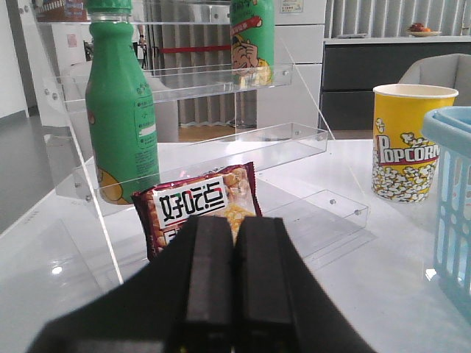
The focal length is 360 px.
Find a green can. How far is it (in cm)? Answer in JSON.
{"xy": [252, 16], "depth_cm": 50.5}
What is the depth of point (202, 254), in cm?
9.1
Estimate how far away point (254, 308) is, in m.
0.072
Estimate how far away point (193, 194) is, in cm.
36.7
